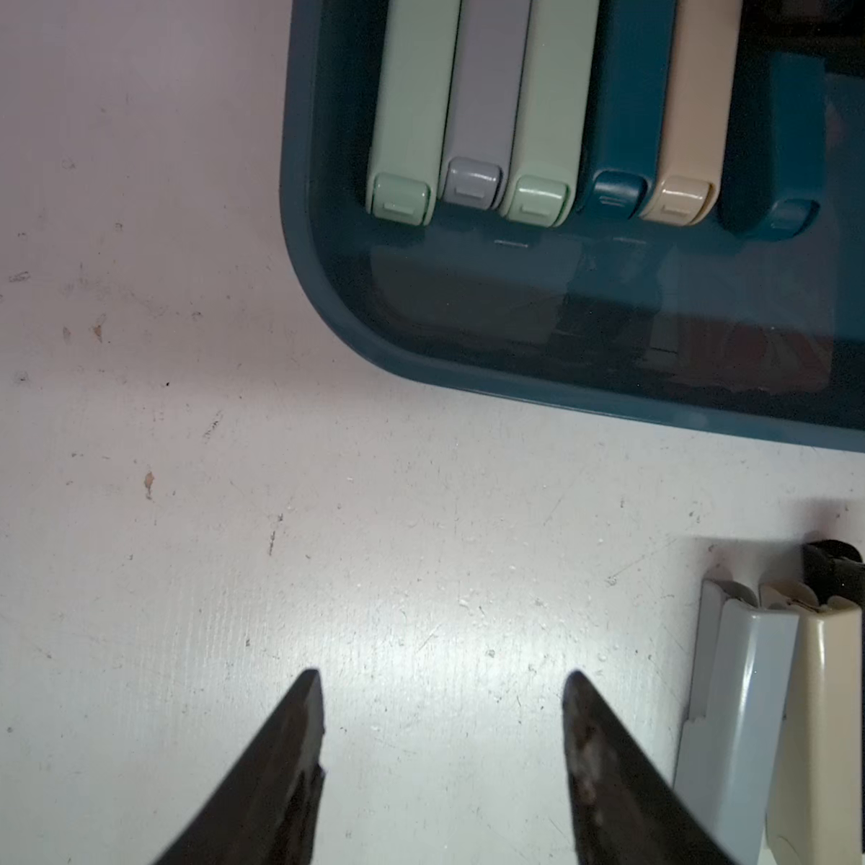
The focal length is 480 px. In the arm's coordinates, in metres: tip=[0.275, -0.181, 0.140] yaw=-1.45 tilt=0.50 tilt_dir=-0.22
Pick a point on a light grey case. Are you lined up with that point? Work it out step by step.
Light grey case: pixel (490, 43)
Spot straight below the gripper: (386, 543)
Error right in the picture ≈ 0.040 m
Error up in the picture ≈ 0.191 m
Picture right, in the arm's axes = (cos(yaw), sin(yaw)) = (cos(-1.45), sin(-1.45)) = (0.121, -0.993)
Picture up, in the arm's axes = (-sin(yaw), cos(yaw)) = (0.993, 0.121)
Move = error right × picture right + error up × picture up = 0.040 × (0.121, -0.993) + 0.191 × (0.993, 0.121) = (0.195, -0.017) m
New position = tip + move = (0.275, -0.181) + (0.195, -0.017) = (0.470, -0.198) m
Length of the move = √(0.195² + (-0.017)²) = 0.196 m
Lined up (within 0.02 m)? 0.196 ≥ 0.02, so no
